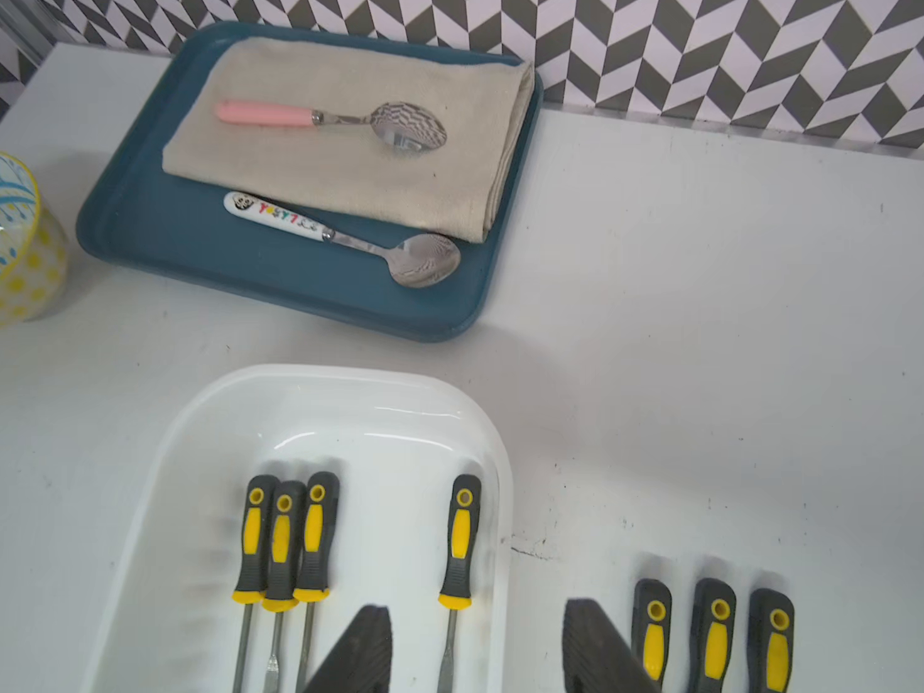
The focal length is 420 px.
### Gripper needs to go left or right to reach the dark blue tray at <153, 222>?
left

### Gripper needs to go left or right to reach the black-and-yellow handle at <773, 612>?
right

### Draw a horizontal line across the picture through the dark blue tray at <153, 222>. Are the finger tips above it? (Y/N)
N

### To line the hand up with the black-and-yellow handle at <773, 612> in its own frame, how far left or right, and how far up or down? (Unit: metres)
right: 0.156 metres / down: 0.102 metres

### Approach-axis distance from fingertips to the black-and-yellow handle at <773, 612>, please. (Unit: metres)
approximately 0.076 metres

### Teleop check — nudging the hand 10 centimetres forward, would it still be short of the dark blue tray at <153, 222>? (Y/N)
Y

